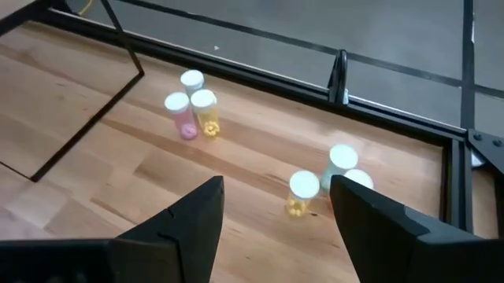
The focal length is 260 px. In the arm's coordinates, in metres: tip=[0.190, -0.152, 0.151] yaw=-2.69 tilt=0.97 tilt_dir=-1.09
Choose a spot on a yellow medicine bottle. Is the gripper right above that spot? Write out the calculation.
Yellow medicine bottle: at (203, 99)
Going straight down, the gripper lands at: (275, 258)
Gap right in the picture: about -0.073 m
Gap up in the picture: about 0.149 m
Picture right, in the arm's axes = (cos(yaw), sin(yaw)) = (cos(-2.69), sin(-2.69)) = (-0.900, -0.436)
Picture up, in the arm's axes = (-sin(yaw), cos(yaw)) = (0.436, -0.900)
Move = gap right * picture right + gap up * picture up = -0.073 * (-0.900, -0.436) + 0.149 * (0.436, -0.900) = (0.131, -0.102) m
Target = tip + move = (0.190, -0.152) + (0.131, -0.102) = (0.321, -0.254) m
Length of the move = sqrt(0.131^2 + (-0.102)^2) = 0.166 m
Lined up (within 0.02 m)? 0.166 >= 0.02, so no
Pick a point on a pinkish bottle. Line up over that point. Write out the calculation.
Pinkish bottle: at (177, 103)
Going straight down, the gripper lands at: (275, 258)
Gap right in the picture: about -0.102 m
Gap up in the picture: about 0.145 m
Picture right, in the arm's axes = (cos(yaw), sin(yaw)) = (cos(-2.69), sin(-2.69)) = (-0.900, -0.436)
Picture up, in the arm's axes = (-sin(yaw), cos(yaw)) = (0.436, -0.900)
Move = gap right * picture right + gap up * picture up = -0.102 * (-0.900, -0.436) + 0.145 * (0.436, -0.900) = (0.155, -0.086) m
Target = tip + move = (0.190, -0.152) + (0.155, -0.086) = (0.345, -0.238) m
Length of the move = sqrt(0.155^2 + (-0.086)^2) = 0.177 m
Lined up before the move (within 0.02 m)? 0.177 >= 0.02, so no
